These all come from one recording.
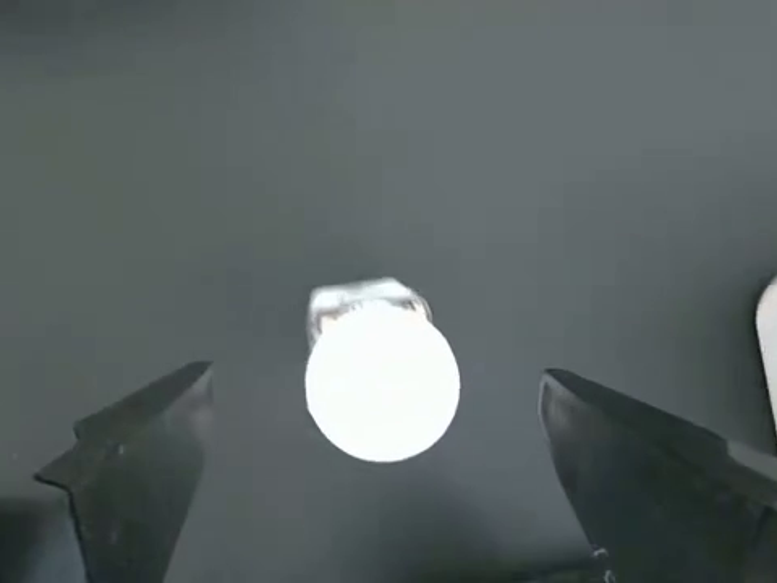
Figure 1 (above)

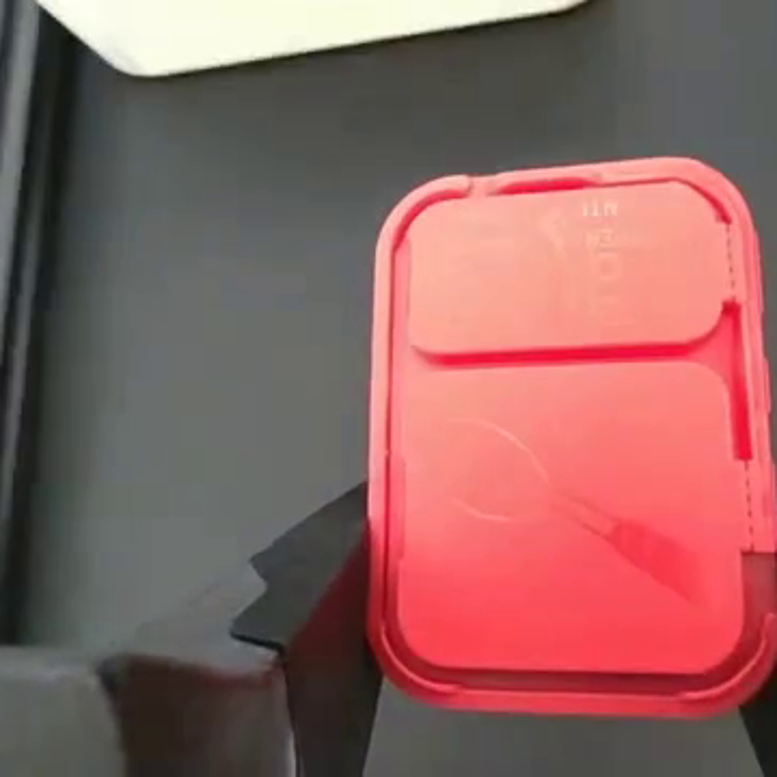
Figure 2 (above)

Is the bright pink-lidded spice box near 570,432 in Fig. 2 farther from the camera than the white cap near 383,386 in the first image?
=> no
